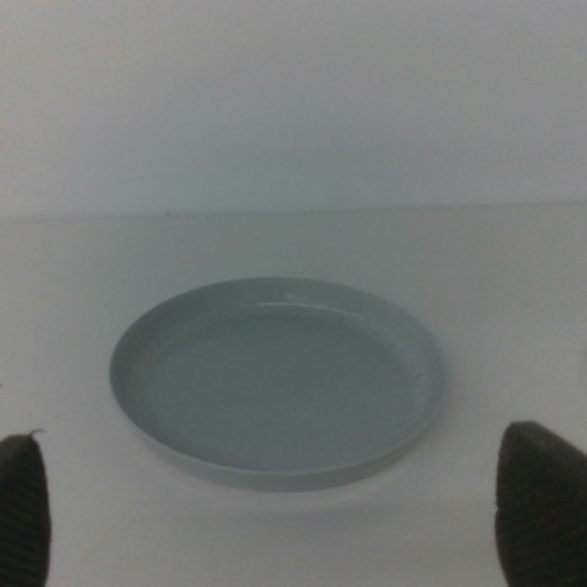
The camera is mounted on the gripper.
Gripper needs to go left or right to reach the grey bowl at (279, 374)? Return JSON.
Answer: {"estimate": "right"}
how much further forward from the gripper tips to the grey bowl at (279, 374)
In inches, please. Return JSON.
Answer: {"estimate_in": 11.0}
